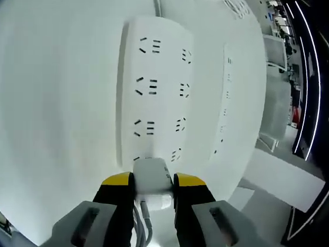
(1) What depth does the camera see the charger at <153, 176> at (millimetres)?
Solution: About 102 millimetres.
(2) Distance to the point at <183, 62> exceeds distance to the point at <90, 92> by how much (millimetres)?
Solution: About 21 millimetres.
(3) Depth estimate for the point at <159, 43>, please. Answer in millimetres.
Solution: About 113 millimetres.
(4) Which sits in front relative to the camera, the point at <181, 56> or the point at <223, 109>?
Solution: The point at <181, 56>.
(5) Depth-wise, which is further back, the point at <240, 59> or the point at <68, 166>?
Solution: The point at <240, 59>.
